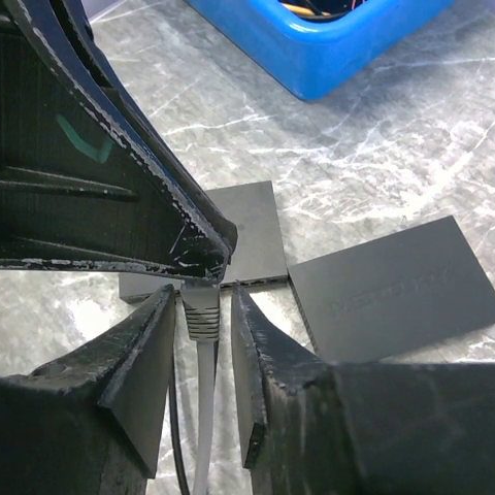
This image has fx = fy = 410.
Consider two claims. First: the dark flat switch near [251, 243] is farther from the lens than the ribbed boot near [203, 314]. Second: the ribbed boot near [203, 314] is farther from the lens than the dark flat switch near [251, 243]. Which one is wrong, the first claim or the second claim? the second claim
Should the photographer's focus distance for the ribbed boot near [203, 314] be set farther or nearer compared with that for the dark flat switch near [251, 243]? nearer
